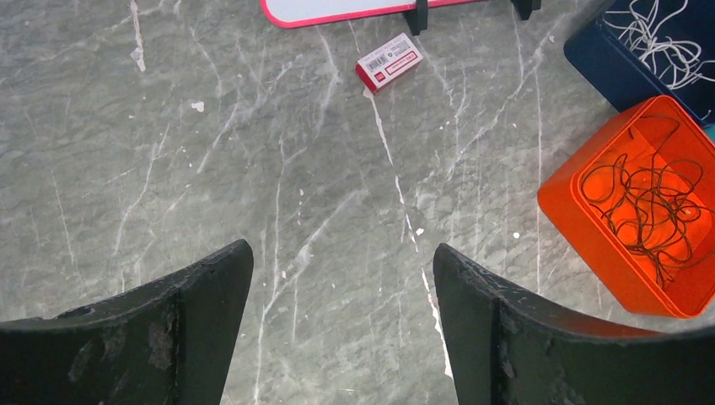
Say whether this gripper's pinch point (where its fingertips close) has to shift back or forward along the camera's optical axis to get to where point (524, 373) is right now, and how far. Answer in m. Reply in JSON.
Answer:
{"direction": "back", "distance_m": 0.079}

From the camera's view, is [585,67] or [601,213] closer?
[601,213]

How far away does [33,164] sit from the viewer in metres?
0.328

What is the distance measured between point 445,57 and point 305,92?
0.174m

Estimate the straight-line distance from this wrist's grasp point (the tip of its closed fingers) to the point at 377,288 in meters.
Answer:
0.224

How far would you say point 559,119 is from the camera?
1.449ft

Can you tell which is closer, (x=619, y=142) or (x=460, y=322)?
(x=460, y=322)

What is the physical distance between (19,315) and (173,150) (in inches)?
7.36

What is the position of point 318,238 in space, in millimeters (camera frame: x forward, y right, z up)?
(361, -38, -33)

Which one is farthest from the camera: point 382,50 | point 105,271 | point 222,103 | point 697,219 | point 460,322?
point 697,219

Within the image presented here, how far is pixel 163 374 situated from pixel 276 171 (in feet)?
0.975

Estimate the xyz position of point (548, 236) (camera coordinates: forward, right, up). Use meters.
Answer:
(0.407, 0.216, -0.036)

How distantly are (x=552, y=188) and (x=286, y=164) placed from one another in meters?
0.285

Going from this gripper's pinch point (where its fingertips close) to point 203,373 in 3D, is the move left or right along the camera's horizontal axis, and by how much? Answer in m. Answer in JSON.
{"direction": "left", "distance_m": 0.037}

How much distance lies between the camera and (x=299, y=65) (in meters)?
0.394

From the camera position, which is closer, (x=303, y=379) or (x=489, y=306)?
(x=489, y=306)

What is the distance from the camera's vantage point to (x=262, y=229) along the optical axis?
35.3 centimetres

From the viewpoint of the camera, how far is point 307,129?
0.381m

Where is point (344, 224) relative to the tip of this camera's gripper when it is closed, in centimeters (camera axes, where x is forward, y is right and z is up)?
(22.0, -0.6, -0.2)

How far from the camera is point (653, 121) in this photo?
0.431 meters

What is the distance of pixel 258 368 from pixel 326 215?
15.5 cm

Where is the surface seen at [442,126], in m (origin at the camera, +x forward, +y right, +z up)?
(0.410, 0.097, 0.089)

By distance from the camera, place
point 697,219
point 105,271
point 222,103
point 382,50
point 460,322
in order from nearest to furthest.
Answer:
point 460,322, point 105,271, point 222,103, point 382,50, point 697,219

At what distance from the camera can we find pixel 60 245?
31.9 cm

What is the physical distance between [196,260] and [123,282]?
6.4 centimetres

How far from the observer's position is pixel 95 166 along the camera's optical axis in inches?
13.27

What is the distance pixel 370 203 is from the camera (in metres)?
0.378
